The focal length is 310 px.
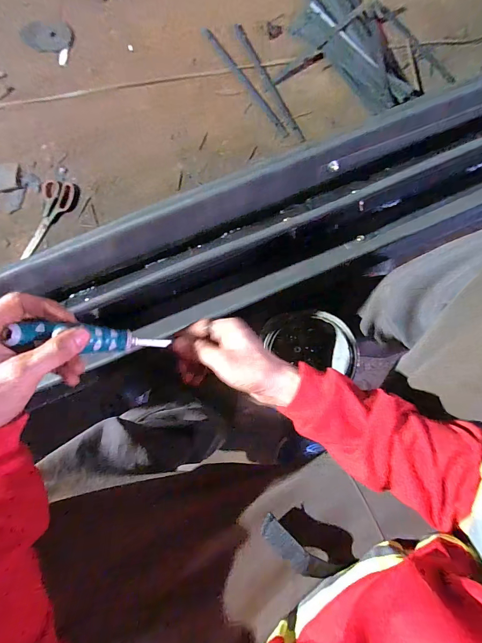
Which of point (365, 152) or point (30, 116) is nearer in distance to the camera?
point (365, 152)

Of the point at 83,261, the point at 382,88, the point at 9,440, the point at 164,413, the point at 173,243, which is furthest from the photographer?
the point at 382,88

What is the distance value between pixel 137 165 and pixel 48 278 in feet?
1.50

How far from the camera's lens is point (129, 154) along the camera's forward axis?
2.455ft

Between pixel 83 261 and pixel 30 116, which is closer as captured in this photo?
pixel 83 261

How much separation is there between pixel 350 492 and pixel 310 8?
1.02 m

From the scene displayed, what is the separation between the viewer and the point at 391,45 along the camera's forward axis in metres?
0.75

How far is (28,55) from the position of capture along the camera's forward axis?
2.420 ft

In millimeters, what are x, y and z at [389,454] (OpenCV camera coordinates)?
(136, 121, 282)

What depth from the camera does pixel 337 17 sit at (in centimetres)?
72.7

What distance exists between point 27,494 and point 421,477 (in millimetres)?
338

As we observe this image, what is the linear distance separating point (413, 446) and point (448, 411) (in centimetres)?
8.2

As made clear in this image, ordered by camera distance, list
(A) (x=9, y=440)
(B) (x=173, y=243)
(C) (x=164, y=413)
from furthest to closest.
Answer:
(C) (x=164, y=413) → (B) (x=173, y=243) → (A) (x=9, y=440)

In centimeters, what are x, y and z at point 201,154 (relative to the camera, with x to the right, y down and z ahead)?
(-9.5, -40.3, 74.4)

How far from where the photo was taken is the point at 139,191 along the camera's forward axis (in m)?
0.75

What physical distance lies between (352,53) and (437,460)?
2.879 feet

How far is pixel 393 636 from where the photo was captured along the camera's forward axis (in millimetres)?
200

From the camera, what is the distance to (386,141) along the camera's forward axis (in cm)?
44.9

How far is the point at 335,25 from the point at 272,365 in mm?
877

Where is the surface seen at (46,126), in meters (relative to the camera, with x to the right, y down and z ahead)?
(-0.463, -0.465, 0.736)

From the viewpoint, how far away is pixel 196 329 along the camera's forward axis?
0.33 meters

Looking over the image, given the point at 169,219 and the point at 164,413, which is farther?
the point at 164,413

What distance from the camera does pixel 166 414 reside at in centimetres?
55.8
